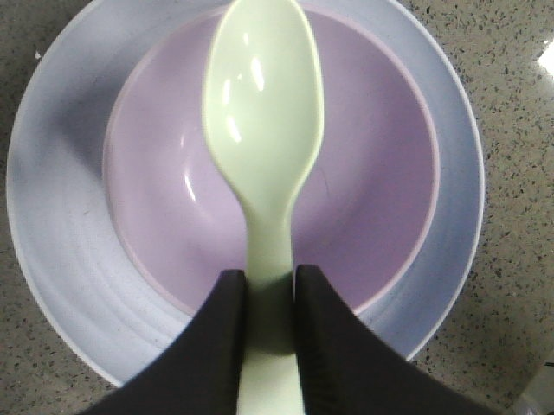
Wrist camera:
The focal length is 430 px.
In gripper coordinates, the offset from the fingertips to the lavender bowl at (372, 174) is 51 millimeters right, 3 millimeters up and 94 millimeters forward.
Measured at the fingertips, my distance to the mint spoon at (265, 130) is 47 millimeters.
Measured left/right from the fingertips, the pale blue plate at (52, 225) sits 96 millimeters left.
